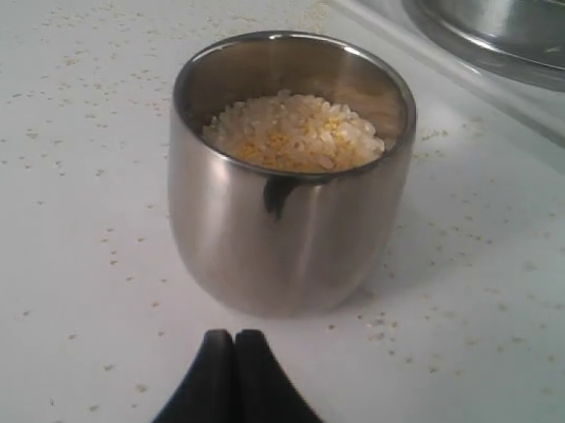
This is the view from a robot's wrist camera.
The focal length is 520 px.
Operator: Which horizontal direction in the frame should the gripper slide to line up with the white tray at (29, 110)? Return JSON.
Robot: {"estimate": "left"}
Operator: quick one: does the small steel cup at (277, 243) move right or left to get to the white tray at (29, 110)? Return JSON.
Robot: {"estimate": "left"}
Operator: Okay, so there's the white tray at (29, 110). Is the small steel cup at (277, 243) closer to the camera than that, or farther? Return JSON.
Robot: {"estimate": "closer"}
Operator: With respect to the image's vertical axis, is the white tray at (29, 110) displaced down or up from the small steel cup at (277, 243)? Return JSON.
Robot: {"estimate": "up"}
